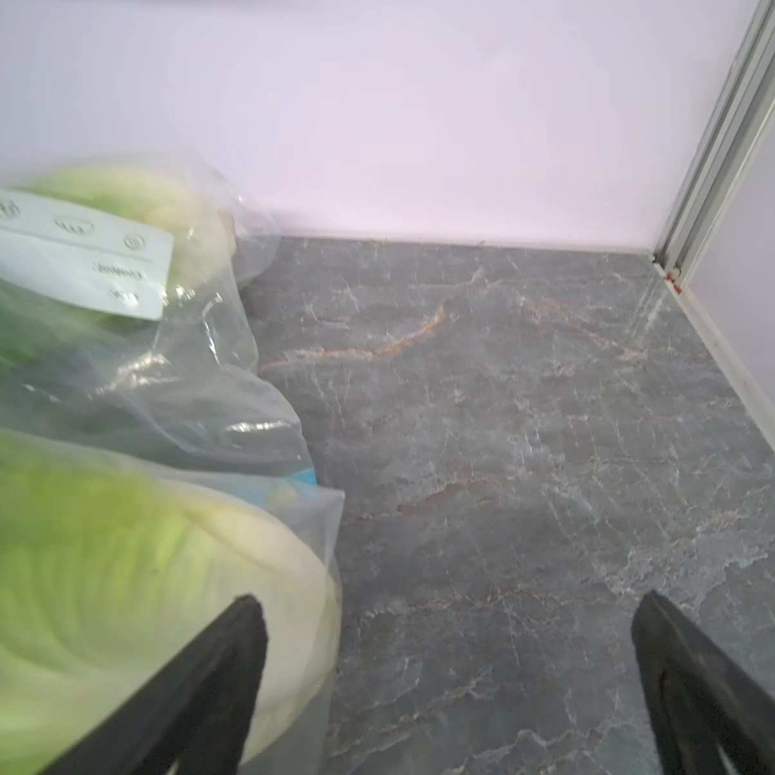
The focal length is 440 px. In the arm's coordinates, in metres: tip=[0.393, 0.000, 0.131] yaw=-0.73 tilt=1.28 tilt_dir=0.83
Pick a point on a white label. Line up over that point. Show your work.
White label: at (44, 247)
Spot straight below the gripper: (433, 737)
Error right in the image ≈ -0.200 m
Error up in the image ≈ 0.158 m
Image right, in the arm's axes = (cos(yaw), sin(yaw)) = (cos(-0.73), sin(-0.73)) = (0.745, -0.667)
Image up, in the arm's axes = (-sin(yaw), cos(yaw)) = (0.667, 0.745)
Move = error right × image right + error up × image up = -0.200 × (0.745, -0.667) + 0.158 × (0.667, 0.745) = (-0.044, 0.251) m
Target = tip + move = (0.393, 0.000) + (-0.044, 0.251) = (0.349, 0.251) m
Length of the move = √((-0.044)² + 0.251²) = 0.255 m
Lined up to begin with (within 0.02 m)? 0.255 ≥ 0.02, so no
